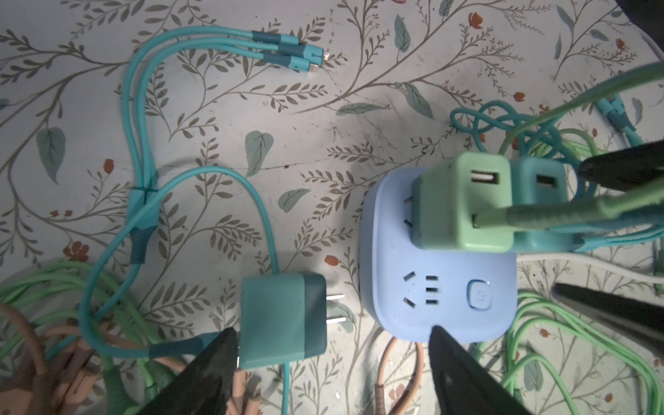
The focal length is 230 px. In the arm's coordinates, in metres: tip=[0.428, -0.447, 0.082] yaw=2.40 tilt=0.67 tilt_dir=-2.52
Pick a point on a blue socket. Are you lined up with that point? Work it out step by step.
Blue socket: at (438, 298)
Going straight down, the gripper lands at: (320, 318)
Offset right in the picture ≈ 0.070 m
Offset up in the picture ≈ 0.008 m
Picture right, in the arm's axes = (cos(yaw), sin(yaw)) = (cos(2.40), sin(2.40)) = (-0.737, 0.675)
Picture up, in the arm's axes = (-sin(yaw), cos(yaw)) = (-0.675, -0.737)
Move = offset right × picture right + offset up × picture up = 0.070 × (-0.737, 0.675) + 0.008 × (-0.675, -0.737) = (-0.057, 0.041) m
Goal = tip + move = (0.428, -0.447) + (-0.057, 0.041) = (0.371, -0.406) m
Distance to move = √((-0.057)² + 0.041²) = 0.070 m
Lined up (within 0.02 m)? 0.070 ≥ 0.02, so no
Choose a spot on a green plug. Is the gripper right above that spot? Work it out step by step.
Green plug: at (463, 205)
Going straight down, the gripper lands at: (320, 318)
Offset right in the picture ≈ 0.054 m
Offset up in the picture ≈ 0.051 m
Picture right, in the arm's axes = (cos(yaw), sin(yaw)) = (cos(2.40), sin(2.40)) = (-0.737, 0.675)
Picture up, in the arm's axes = (-sin(yaw), cos(yaw)) = (-0.675, -0.737)
Move = offset right × picture right + offset up × picture up = 0.054 × (-0.737, 0.675) + 0.051 × (-0.675, -0.737) = (-0.074, -0.001) m
Goal = tip + move = (0.428, -0.447) + (-0.074, -0.001) = (0.354, -0.448) m
Distance to move = √((-0.074)² + (-0.001)²) = 0.074 m
Lined up (within 0.02 m)? 0.074 ≥ 0.02, so no
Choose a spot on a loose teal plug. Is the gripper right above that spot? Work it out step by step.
Loose teal plug: at (280, 320)
Going straight down, the gripper lands at: (320, 318)
Offset right in the picture ≈ -0.021 m
Offset up in the picture ≈ 0.000 m
Picture right, in the arm's axes = (cos(yaw), sin(yaw)) = (cos(2.40), sin(2.40)) = (-0.737, 0.675)
Picture up, in the arm's axes = (-sin(yaw), cos(yaw)) = (-0.675, -0.737)
Move = offset right × picture right + offset up × picture up = -0.021 × (-0.737, 0.675) + 0.000 × (-0.675, -0.737) = (0.015, -0.014) m
Goal = tip + move = (0.428, -0.447) + (0.015, -0.014) = (0.443, -0.461) m
Distance to move = √(0.015² + (-0.014)²) = 0.021 m
Lined up (within 0.02 m)? 0.021 ≥ 0.02, so no
